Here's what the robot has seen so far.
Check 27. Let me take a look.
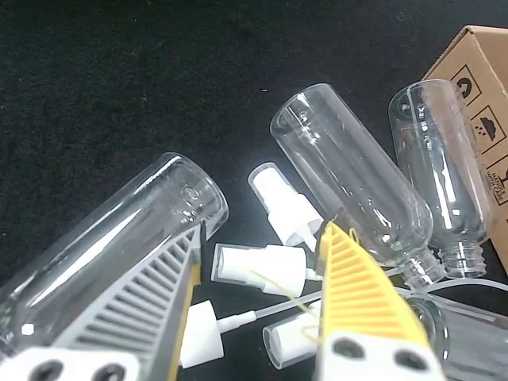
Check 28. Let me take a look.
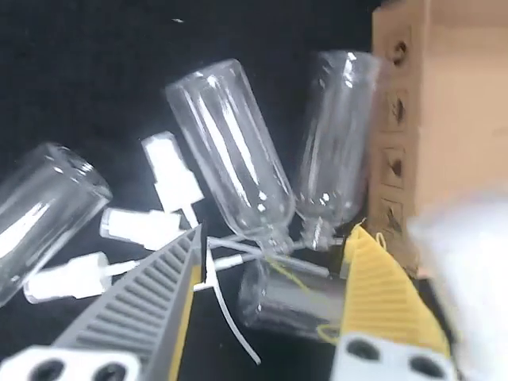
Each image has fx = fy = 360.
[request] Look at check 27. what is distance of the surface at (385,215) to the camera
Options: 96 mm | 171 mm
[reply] 171 mm
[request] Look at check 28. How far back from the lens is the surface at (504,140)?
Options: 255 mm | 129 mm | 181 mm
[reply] 255 mm
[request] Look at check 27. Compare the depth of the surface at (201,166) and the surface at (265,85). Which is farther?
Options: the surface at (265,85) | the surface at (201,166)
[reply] the surface at (265,85)
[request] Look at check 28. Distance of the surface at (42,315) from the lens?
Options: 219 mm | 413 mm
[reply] 219 mm
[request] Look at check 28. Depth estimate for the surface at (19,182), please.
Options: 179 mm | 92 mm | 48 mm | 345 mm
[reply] 179 mm
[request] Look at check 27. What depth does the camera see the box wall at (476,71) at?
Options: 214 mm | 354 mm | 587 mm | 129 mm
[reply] 214 mm
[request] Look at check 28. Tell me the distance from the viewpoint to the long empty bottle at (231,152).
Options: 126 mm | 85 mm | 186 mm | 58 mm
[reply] 186 mm
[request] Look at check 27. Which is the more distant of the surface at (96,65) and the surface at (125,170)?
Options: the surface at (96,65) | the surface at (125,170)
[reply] the surface at (96,65)
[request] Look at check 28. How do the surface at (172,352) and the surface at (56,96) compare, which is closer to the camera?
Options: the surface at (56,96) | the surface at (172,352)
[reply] the surface at (172,352)
